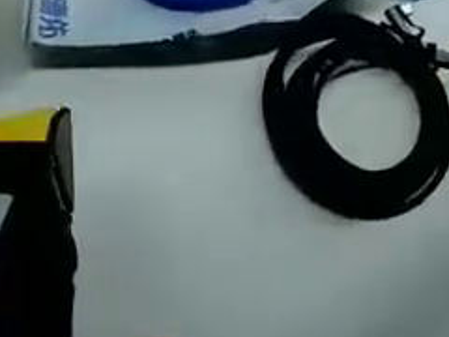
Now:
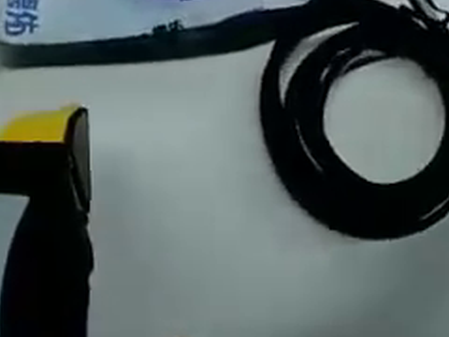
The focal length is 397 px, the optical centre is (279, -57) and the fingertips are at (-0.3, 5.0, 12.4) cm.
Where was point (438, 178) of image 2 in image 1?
[419, 165]
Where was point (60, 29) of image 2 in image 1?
[89, 33]
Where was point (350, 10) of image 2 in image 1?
[339, 25]
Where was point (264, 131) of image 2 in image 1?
[267, 129]
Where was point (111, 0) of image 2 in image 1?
[132, 11]
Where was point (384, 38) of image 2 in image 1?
[367, 50]
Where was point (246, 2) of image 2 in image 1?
[251, 16]
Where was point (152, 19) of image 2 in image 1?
[171, 28]
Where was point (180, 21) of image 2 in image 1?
[196, 30]
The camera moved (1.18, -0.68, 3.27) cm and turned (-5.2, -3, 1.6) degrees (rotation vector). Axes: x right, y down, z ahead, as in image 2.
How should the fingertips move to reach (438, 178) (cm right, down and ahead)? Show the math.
Match in image 1: (419, 165)
Lens distortion: too large to triangulate
Depth ≈ 13.6 cm
Right of the camera ≈ 6.7 cm
Down from the camera ≈ 9.9 cm
Offset = (right, down, depth) − fingertips = (6.7, 9.9, 13.6) − (-0.3, 5.0, 12.4) = (7.0, 4.9, 1.2) cm
Would closing now pinch that exact spot? no
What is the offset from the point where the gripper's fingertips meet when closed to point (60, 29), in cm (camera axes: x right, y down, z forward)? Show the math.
Match in image 1: (89, 33)
Lens distortion: too large to triangulate
Depth ≈ 14.9 cm
Right of the camera ≈ -9.4 cm
Down from the camera ≈ 3.7 cm
Offset = (right, down, depth) − fingertips = (-9.4, 3.7, 14.9) − (-0.3, 5.0, 12.4) = (-9.1, -1.3, 2.5) cm
Would closing now pinch that exact spot? no
